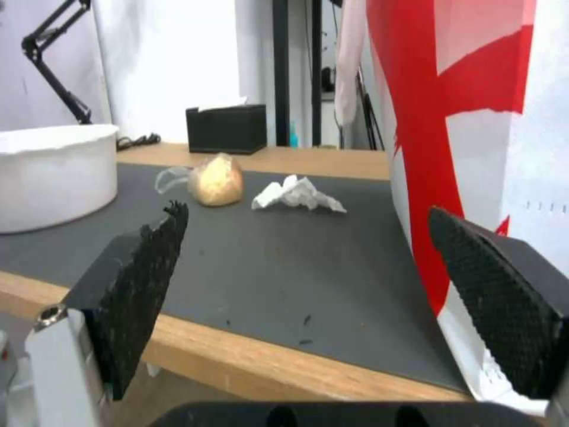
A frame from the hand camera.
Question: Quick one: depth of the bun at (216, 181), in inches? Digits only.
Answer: 18.1

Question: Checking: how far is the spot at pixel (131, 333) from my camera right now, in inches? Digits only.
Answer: 3.3

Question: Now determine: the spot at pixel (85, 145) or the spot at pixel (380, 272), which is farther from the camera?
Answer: spot at pixel (85, 145)

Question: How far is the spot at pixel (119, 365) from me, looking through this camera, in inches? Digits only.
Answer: 3.0

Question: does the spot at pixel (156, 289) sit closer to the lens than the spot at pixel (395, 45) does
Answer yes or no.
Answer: yes

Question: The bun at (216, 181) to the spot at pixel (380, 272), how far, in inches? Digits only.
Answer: 10.8

